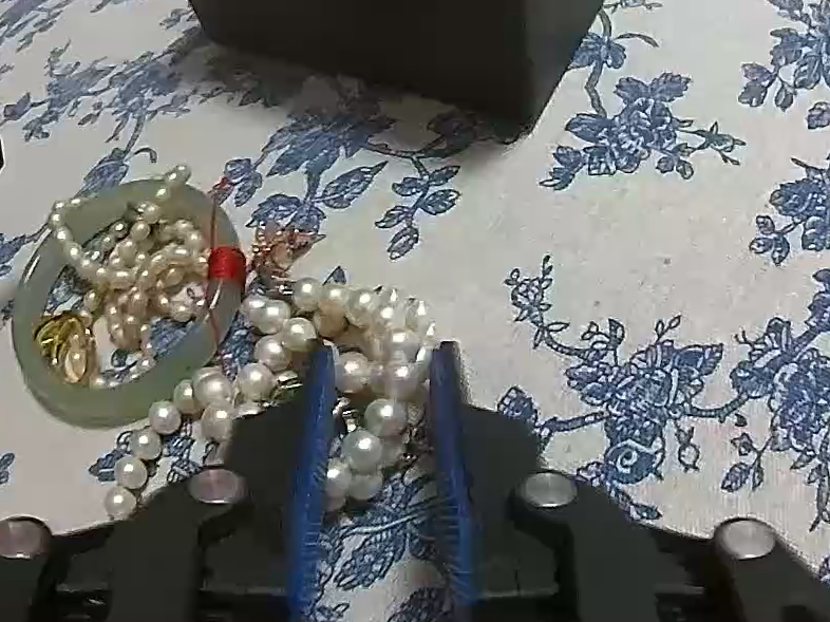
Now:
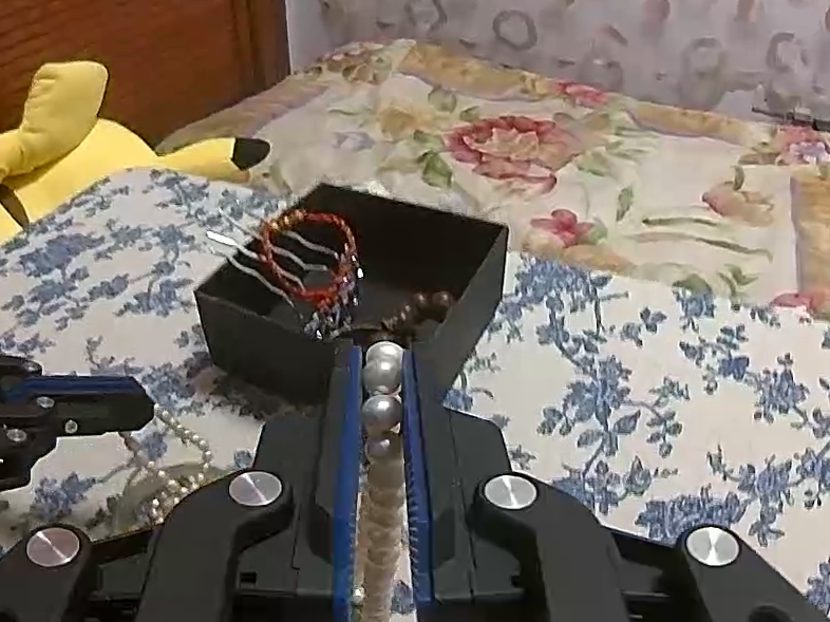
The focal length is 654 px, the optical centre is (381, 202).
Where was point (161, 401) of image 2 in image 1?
[126, 107]
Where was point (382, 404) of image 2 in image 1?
moved
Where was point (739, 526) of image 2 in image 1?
out of view
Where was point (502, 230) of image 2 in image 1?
out of view
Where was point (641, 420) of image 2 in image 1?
out of view
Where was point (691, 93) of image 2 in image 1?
out of view
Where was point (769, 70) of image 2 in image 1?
out of view
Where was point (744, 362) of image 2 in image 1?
out of view
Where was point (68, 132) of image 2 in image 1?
out of view
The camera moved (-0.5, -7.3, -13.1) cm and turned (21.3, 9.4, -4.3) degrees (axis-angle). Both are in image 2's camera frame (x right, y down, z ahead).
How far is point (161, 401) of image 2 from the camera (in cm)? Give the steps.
In image 1: (126, 107)
Lens distortion: too large to triangulate
Depth ≈ 33.3 cm
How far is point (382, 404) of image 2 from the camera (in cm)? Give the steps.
In image 1: it moved, so can't triangulate
Depth ≈ 11.2 cm
